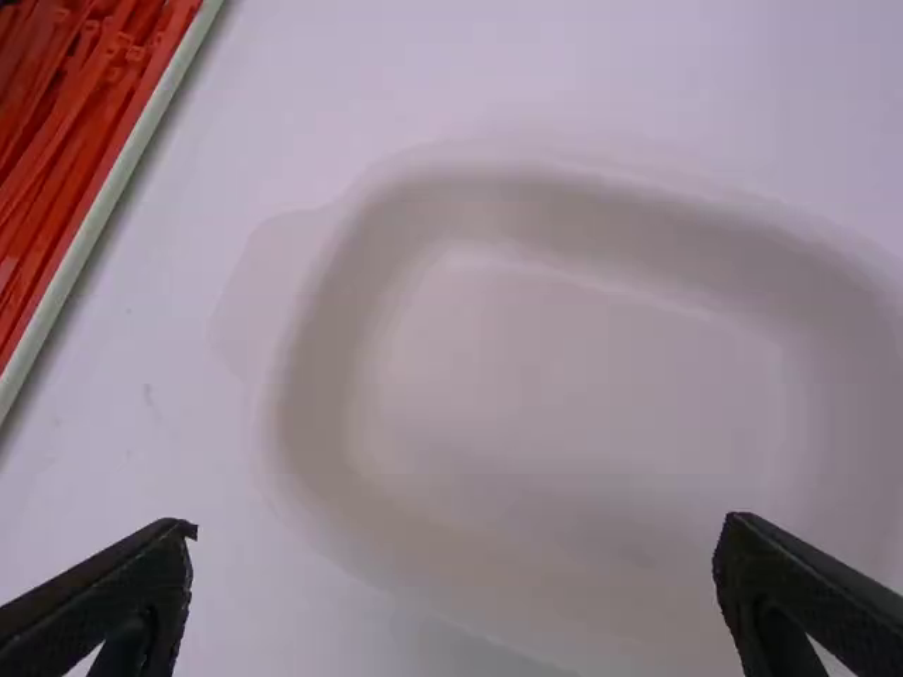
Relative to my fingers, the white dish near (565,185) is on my right.
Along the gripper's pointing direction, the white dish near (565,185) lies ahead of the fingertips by 0.124 metres.
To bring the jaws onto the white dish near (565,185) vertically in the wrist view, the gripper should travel 0.039 metres up.
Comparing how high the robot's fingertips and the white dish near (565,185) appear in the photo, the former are lower.
